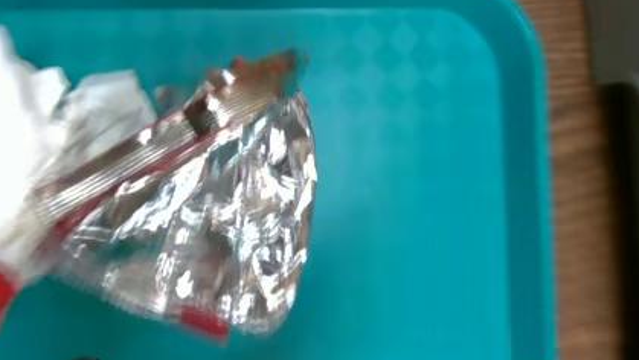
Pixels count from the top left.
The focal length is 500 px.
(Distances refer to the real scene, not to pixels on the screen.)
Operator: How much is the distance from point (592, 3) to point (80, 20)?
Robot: Looks like 24.7cm.
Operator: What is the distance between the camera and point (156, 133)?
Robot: 17.4cm, roughly.
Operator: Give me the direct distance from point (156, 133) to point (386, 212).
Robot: Somewhere around 11.5cm.
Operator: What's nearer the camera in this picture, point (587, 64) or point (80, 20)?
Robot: point (80, 20)
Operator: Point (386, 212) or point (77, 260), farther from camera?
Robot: That would be point (386, 212).
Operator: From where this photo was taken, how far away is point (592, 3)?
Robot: The depth is 25.7cm.
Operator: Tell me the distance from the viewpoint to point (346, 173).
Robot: 23.6cm, roughly.
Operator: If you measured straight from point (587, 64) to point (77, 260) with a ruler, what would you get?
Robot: approx 26.1cm
